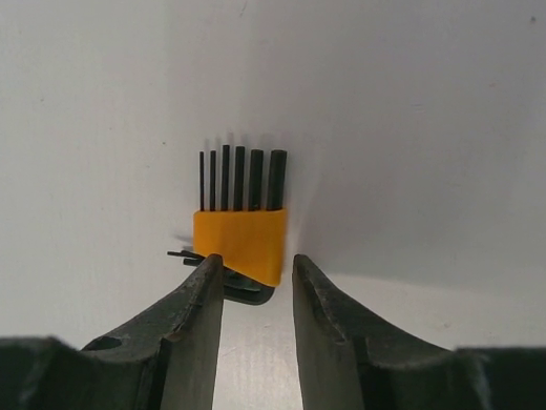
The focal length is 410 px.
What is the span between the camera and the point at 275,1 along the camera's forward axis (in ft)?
0.434

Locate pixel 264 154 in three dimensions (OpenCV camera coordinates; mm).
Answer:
(-3, -18, 146)

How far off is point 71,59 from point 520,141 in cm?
16.3

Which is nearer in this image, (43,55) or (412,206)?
(412,206)

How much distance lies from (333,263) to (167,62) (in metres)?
0.094

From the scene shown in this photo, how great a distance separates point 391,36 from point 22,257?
193 millimetres

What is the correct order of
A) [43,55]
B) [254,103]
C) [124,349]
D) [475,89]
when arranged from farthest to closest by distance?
[43,55]
[254,103]
[475,89]
[124,349]

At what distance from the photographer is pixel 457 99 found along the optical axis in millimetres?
123

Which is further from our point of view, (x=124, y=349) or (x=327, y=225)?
(x=327, y=225)

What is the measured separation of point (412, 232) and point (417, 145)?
0.029 m

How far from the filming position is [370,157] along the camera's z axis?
0.135m

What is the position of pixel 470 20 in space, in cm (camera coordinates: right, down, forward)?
(5.6, -5.2, 11.7)

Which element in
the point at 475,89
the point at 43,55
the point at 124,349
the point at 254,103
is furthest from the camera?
the point at 43,55

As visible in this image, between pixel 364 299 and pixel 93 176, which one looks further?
pixel 93 176

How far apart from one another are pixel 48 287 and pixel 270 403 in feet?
0.398

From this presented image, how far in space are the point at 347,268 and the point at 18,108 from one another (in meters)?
0.156

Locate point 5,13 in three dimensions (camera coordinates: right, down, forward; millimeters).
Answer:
(-110, -79, 167)

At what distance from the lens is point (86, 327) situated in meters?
0.197

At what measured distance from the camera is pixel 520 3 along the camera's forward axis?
113 millimetres

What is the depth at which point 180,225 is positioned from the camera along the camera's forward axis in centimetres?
16.5

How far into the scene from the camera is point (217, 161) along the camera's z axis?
0.499 ft

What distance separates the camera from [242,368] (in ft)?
0.567

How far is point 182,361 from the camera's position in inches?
2.47
